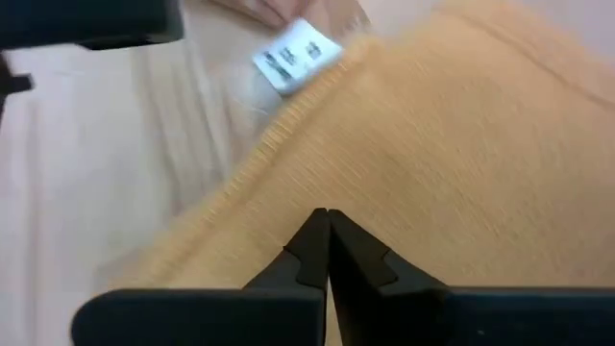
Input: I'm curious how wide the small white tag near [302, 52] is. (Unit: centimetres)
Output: approx. 3.7 cm
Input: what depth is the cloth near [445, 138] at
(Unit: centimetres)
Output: approx. 13.0 cm
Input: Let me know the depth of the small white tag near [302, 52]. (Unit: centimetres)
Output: approx. 16.1 cm
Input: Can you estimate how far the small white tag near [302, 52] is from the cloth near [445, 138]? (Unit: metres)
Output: approx. 0.083 m
